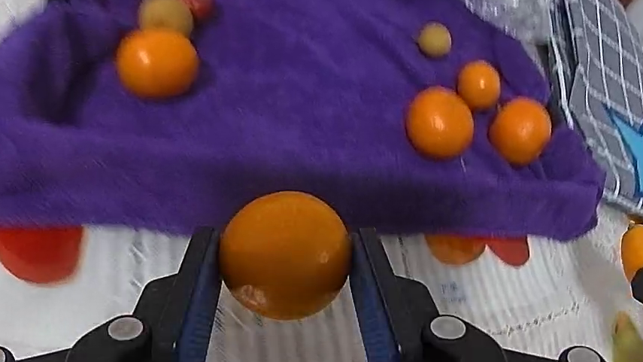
Tell me the distance from the viewpoint to the purple terry towel. I need it in cm. Answer: 23.6 centimetres
open gripper how much for the round orange fruit in cm? Answer: 3.4 centimetres
Checking: how far is the purple terry towel at (307, 127) from the round orange fruit at (284, 254) in cm? Answer: 13.1 centimetres
Can you tell how far the round orange fruit is from the camera in cm? Answer: 10.9 centimetres
